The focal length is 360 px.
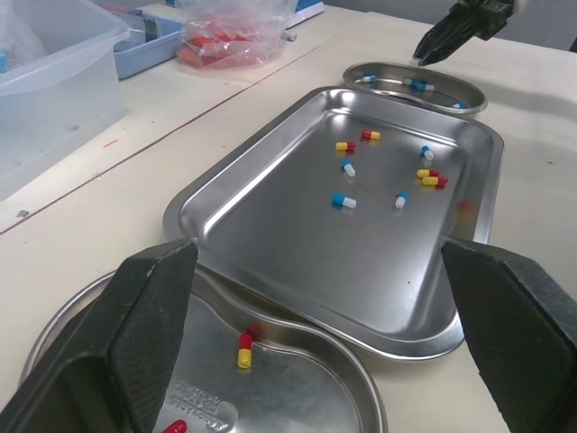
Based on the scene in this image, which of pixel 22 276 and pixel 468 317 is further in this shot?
pixel 22 276

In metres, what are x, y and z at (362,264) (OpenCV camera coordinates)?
(0.052, 0.033, 0.249)

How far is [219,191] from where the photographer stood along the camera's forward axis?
283mm

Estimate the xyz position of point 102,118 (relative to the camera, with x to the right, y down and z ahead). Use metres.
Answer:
(-0.189, -0.100, 0.356)

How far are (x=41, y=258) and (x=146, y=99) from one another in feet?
0.81

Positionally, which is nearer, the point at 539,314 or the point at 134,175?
the point at 539,314

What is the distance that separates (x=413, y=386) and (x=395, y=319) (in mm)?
42

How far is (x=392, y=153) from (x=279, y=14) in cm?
28.5

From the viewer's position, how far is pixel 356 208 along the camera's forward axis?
0.961 ft

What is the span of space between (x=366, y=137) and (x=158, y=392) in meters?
0.35

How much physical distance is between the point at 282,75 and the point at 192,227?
0.32 metres

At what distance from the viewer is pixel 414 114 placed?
1.292ft

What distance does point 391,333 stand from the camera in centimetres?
20.6

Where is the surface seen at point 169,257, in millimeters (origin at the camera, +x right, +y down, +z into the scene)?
(-26, 9, 79)

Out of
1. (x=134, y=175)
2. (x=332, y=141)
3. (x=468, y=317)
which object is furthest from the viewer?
(x=332, y=141)

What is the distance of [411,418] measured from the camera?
0.555 feet

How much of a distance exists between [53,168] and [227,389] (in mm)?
254

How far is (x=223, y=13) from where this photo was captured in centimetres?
46.7

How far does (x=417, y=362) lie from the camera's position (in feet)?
0.58

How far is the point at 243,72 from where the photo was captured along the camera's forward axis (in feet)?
1.60

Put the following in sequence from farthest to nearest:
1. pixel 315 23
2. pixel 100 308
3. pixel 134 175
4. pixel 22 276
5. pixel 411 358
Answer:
pixel 315 23 > pixel 134 175 > pixel 22 276 > pixel 411 358 > pixel 100 308

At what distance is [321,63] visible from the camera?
0.53 metres
